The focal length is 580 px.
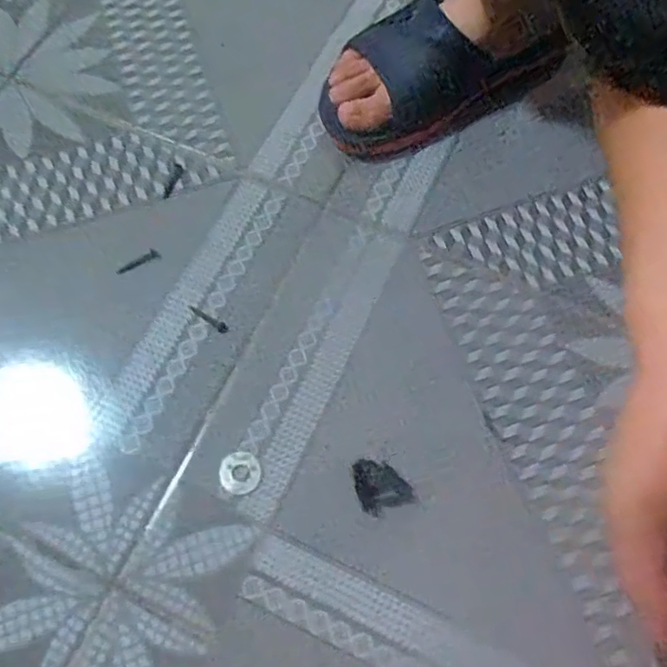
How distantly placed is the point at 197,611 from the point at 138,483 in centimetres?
8.8

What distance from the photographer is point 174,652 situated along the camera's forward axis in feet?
1.135

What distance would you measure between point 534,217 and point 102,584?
39.8cm

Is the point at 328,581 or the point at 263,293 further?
the point at 263,293

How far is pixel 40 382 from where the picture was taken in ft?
1.323

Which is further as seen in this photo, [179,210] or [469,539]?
[179,210]

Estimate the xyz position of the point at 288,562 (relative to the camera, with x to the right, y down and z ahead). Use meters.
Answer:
(-0.028, 0.144, 0.365)

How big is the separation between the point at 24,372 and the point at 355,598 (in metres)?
0.270

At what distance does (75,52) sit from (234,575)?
17.60 inches

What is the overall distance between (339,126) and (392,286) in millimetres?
137

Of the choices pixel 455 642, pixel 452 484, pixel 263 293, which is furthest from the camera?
pixel 263 293

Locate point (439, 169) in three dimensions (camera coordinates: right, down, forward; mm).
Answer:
(85, -132, 467)

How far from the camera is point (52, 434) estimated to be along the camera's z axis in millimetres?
391

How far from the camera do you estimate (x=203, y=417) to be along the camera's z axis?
39.8cm

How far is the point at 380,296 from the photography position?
0.431 metres

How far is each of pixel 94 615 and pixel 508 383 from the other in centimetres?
30.5

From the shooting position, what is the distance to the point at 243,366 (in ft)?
1.344

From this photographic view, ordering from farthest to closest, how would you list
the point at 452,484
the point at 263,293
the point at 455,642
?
the point at 263,293, the point at 452,484, the point at 455,642

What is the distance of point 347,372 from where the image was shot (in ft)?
1.347

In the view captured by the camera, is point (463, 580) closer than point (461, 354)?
Yes

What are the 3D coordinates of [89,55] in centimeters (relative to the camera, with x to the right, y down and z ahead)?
(-21.1, -24.1, 50.2)

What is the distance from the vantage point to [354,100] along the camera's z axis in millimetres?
456

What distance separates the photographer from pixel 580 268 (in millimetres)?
436
